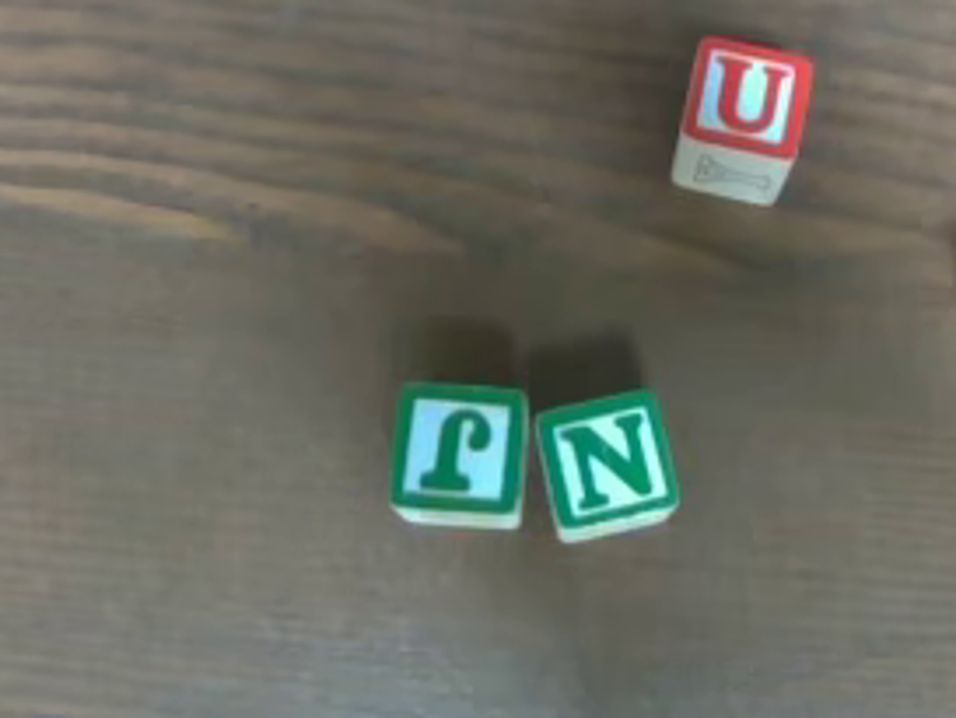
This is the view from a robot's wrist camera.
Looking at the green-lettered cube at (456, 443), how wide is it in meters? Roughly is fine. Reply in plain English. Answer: Side to side, the width of the green-lettered cube at (456, 443) is about 0.03 m.
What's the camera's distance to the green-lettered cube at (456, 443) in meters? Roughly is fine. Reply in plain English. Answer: Measured from the camera, the green-lettered cube at (456, 443) is 0.27 m away.
